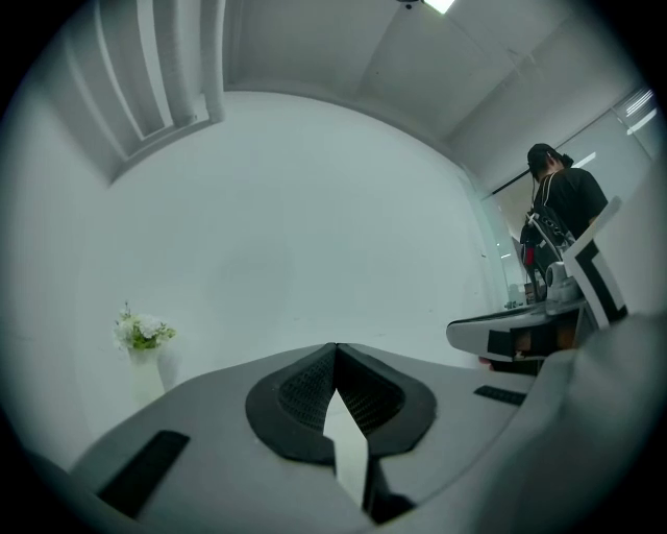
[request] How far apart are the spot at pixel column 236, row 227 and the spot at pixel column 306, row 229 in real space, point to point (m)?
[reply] 0.24 meters
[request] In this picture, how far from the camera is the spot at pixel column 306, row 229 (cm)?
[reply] 53 centimeters.
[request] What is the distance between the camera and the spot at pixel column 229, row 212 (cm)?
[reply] 46 centimeters, roughly.
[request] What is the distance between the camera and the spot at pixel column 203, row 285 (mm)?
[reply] 381 millimeters.
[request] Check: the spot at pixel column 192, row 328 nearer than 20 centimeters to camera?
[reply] No.
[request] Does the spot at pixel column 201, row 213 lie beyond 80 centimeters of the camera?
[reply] No.
